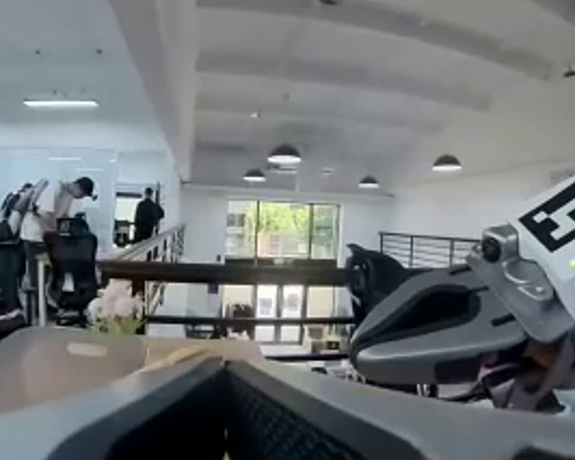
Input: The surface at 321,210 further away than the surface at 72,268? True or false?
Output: true
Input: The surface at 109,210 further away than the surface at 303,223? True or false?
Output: false
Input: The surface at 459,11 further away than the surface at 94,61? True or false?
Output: false
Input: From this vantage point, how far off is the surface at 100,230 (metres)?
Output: 4.64
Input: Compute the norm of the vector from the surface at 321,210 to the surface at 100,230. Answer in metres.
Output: 3.77
